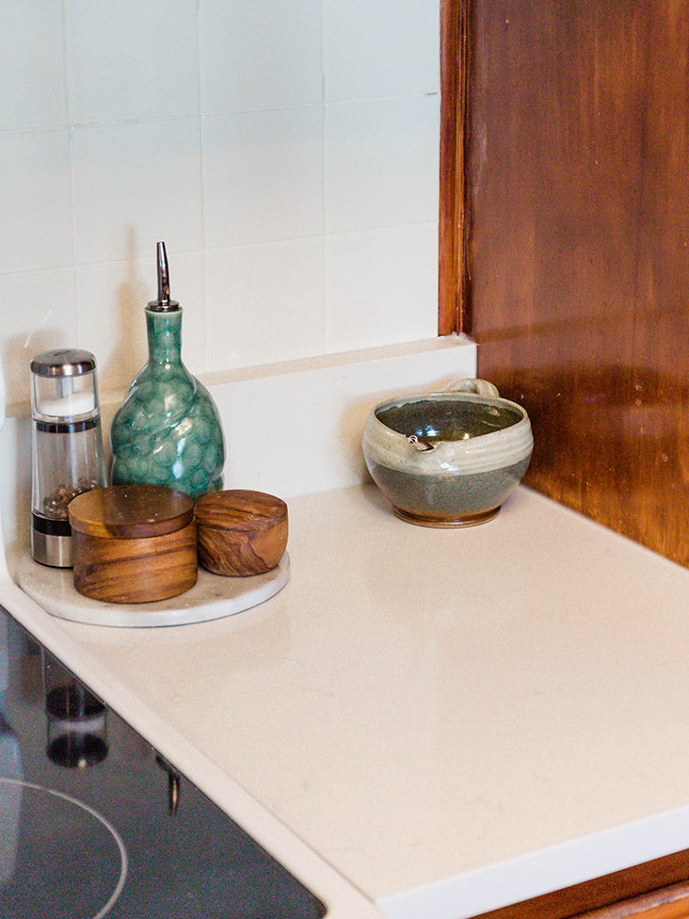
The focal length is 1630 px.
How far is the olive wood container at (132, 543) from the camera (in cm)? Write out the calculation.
Edge pixels: (72, 543), (196, 543)
True size ≈ 10.2 cm
Apparent size = 196 − 72 = 124 px
Depth = focal length × true size ÷ apparent size = 1630 × 10.2 ÷ 124 = 134.1 cm
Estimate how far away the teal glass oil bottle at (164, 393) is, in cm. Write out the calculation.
Edge pixels: (163, 242), (163, 485)
True size ≈ 21.3 cm
Apparent size = 485 − 242 = 243 px
Depth = focal length × true size ÷ apparent size = 1630 × 21.3 ÷ 243 = 142.9 cm
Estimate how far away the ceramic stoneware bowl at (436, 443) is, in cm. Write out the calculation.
Edge pixels: (363, 449), (532, 449)
True size ≈ 15.9 cm
Apparent size = 532 − 363 = 169 px
Depth = focal length × true size ÷ apparent size = 1630 × 15.9 ÷ 169 = 153.4 cm
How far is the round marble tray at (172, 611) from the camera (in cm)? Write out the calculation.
Edge pixels: (15, 579), (289, 577)
True size ≈ 22.8 cm
Apparent size = √((289 − 15)² + (579 − 577)²) = 274 px
Depth = focal length × true size ÷ apparent size = 1630 × 22.8 ÷ 274 = 135.6 cm
